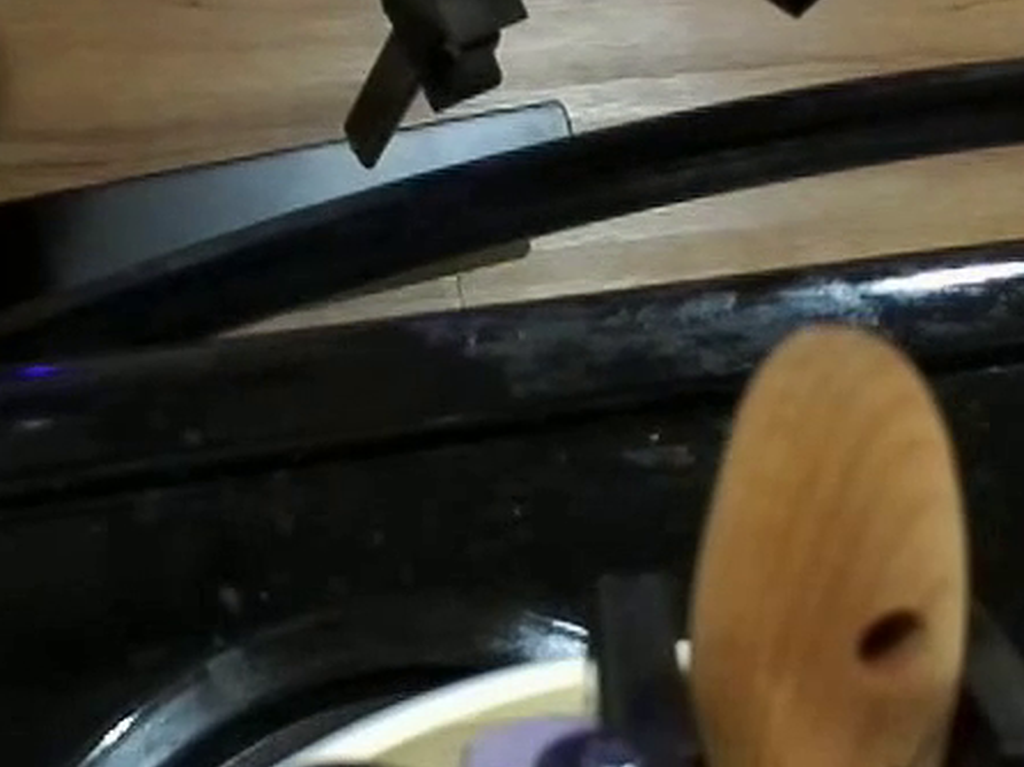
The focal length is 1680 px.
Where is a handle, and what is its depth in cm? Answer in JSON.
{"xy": [827, 593], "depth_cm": 14.3}
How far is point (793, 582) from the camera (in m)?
0.143
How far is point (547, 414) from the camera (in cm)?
34.3
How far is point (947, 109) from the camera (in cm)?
45.6
